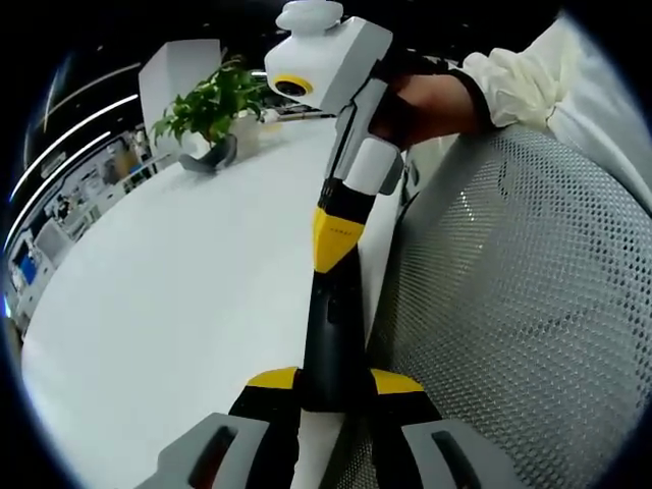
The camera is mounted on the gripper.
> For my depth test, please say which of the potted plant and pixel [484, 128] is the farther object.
the potted plant
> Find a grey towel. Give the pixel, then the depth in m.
I don't see the grey towel anywhere in the frame.
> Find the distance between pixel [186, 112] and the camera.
around 0.401 m
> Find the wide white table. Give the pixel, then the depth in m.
[173, 275], 0.195 m
